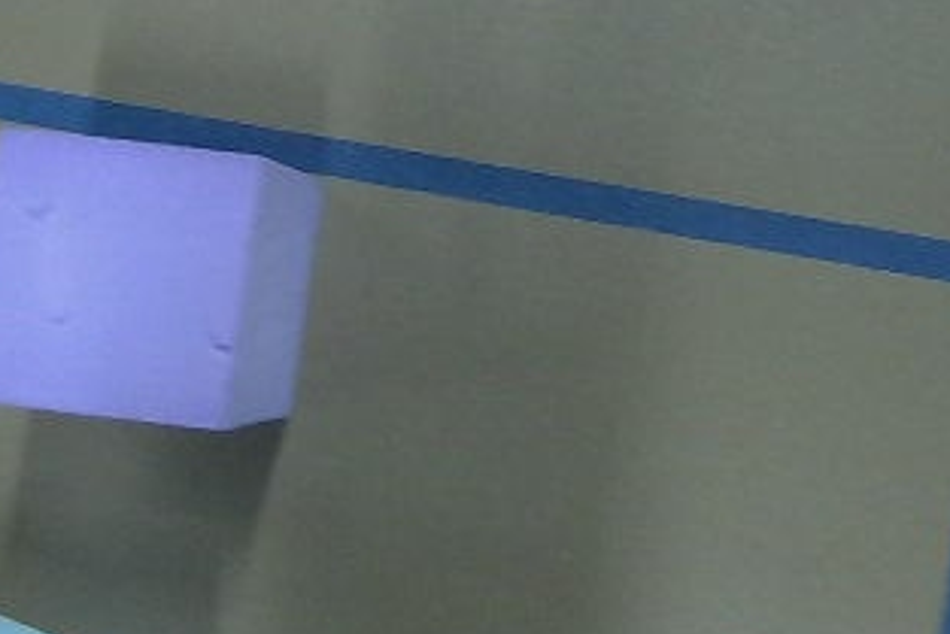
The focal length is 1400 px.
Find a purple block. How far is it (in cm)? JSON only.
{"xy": [138, 289], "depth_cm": 30.5}
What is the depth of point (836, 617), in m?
0.350
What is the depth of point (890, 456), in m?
0.353
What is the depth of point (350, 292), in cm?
36.4
